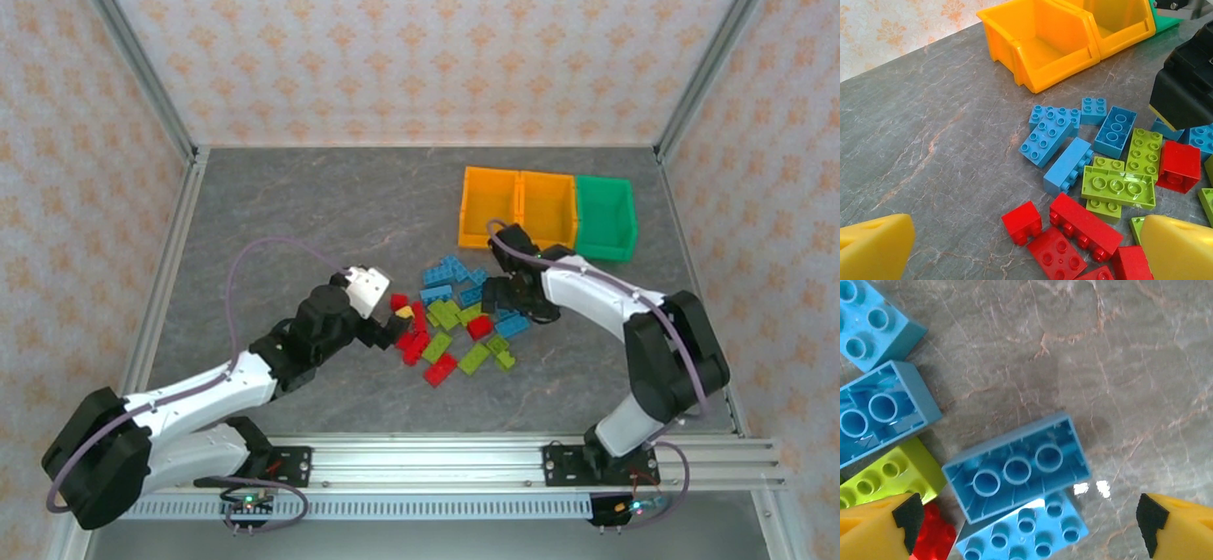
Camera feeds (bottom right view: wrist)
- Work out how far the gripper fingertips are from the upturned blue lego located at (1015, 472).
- 2.0 centimetres
